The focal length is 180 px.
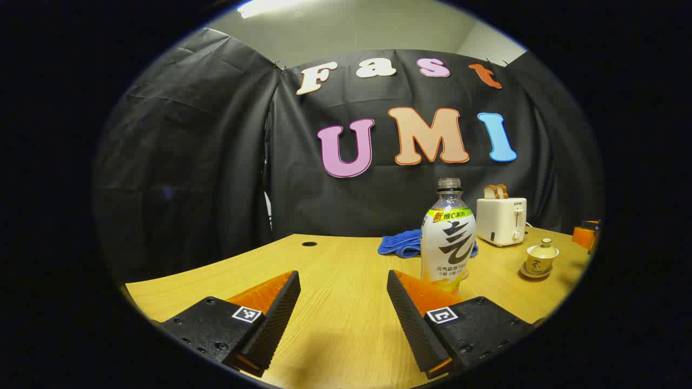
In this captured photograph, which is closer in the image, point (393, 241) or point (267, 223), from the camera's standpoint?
point (393, 241)

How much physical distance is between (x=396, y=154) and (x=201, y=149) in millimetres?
990

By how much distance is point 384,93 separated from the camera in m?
0.832

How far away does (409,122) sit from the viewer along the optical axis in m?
0.780

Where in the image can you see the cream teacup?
(542, 258)

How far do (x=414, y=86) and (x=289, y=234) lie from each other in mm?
1253

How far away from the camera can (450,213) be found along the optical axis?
168mm

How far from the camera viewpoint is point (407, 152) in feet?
2.592

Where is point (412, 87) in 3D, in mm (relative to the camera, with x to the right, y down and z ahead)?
(396, -742, 779)

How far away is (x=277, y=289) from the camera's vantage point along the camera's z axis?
0.101 metres

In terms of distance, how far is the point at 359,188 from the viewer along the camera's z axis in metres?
0.865

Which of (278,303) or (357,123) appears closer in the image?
(278,303)

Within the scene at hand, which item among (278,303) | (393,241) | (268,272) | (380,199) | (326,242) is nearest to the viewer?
(278,303)

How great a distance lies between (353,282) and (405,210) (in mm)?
562

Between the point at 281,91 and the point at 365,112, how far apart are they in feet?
2.430

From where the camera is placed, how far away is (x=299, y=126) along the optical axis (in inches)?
38.18

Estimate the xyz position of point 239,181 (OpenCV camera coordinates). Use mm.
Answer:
(-567, -95, 790)

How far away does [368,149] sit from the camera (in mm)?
853
